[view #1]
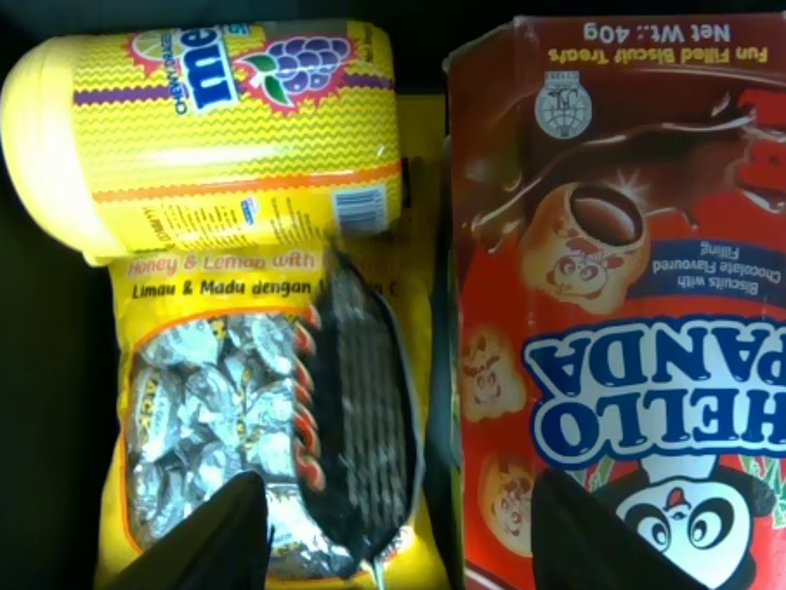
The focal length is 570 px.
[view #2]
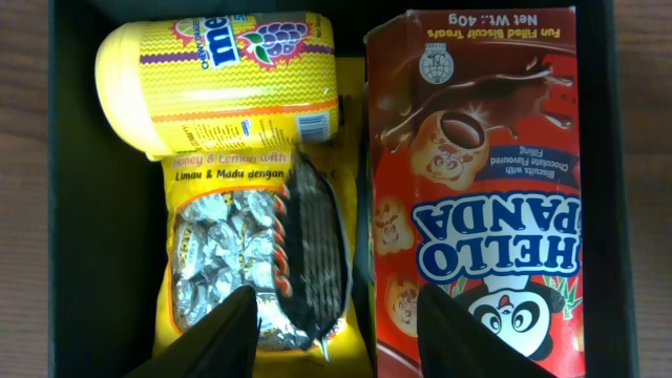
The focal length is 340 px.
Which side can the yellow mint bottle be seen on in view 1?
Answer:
Left.
